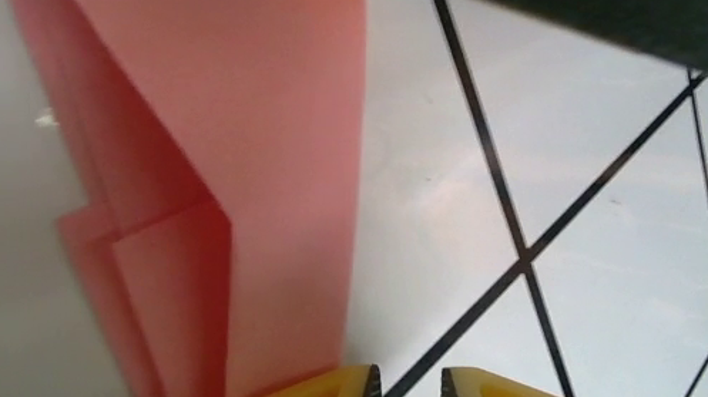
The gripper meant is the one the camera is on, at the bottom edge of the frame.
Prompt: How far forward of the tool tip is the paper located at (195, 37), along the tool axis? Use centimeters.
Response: 1.0

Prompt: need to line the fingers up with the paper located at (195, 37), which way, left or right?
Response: left

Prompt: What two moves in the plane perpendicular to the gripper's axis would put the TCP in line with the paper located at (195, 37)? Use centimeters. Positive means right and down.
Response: [-3.0, -5.6]

